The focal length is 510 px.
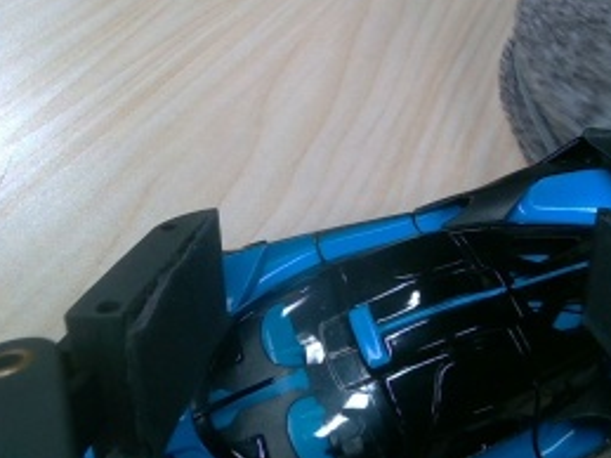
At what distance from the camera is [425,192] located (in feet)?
0.513

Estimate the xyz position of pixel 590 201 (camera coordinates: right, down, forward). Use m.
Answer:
(0.064, -0.006, 0.109)

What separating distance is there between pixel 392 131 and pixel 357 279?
3.19 inches

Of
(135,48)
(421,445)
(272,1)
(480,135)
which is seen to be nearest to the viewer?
(421,445)

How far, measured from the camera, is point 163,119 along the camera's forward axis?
171 millimetres

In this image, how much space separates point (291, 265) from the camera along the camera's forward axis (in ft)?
0.368

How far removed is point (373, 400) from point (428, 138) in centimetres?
10.3

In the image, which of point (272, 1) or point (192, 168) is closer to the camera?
point (192, 168)

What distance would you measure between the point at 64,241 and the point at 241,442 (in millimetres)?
80

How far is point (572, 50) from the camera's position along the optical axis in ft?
0.463

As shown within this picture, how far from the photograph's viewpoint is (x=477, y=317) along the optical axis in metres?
0.097

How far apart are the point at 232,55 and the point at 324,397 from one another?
0.139 meters

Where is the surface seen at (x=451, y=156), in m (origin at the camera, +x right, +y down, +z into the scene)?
(0.048, -0.024, 0.165)

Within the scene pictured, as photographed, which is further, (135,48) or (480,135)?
(135,48)

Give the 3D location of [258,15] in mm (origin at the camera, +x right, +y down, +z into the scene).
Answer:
(-19, -87, 207)

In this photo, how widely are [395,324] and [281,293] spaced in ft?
0.073

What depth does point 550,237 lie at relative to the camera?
102mm

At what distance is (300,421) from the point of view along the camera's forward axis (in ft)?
0.310

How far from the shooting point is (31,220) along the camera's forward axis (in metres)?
0.147

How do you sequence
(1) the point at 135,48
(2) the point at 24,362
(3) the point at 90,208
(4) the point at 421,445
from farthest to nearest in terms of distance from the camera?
(1) the point at 135,48 > (3) the point at 90,208 > (4) the point at 421,445 > (2) the point at 24,362

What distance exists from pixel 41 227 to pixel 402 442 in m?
0.111

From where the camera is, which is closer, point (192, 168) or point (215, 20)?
point (192, 168)

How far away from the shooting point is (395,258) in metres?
0.108
